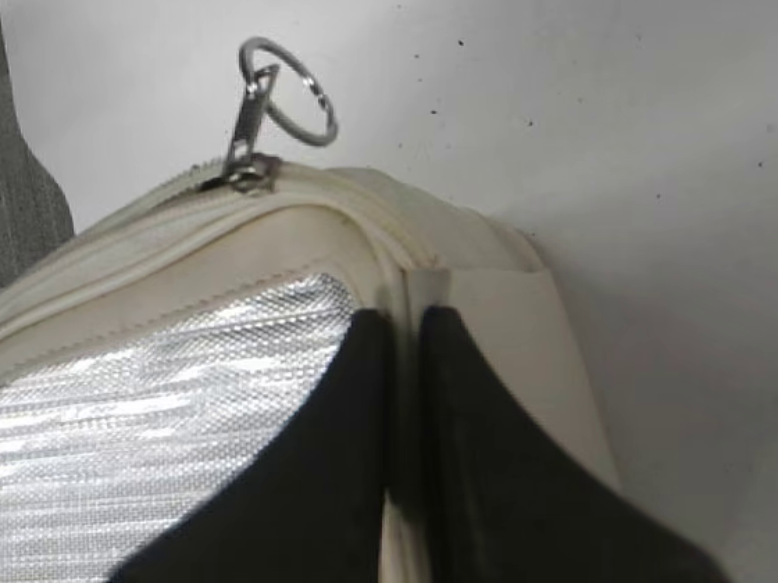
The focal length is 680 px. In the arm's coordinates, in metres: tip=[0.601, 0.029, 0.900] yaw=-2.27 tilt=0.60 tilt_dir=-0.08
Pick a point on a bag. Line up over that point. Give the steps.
Bag: at (204, 392)
Where the gripper would land: (533, 313)
Gap right in the image: about -0.040 m
Gap up in the image: about -0.006 m
Image right, in the arm's axes = (cos(yaw), sin(yaw)) = (cos(-2.27), sin(-2.27)) = (-0.644, -0.765)
Image up, in the arm's axes = (-sin(yaw), cos(yaw)) = (0.765, -0.644)
Move = gap right * image right + gap up * image up = -0.040 * (-0.644, -0.765) + (-0.006) * (0.765, -0.644) = (0.021, 0.034) m
Goal = tip + move = (0.601, 0.029) + (0.021, 0.034) = (0.622, 0.063) m
Distance to move = sqrt(0.021^2 + 0.034^2) = 0.040 m
Lined up to begin with (within 0.02 m)? 0.040 >= 0.02, so no
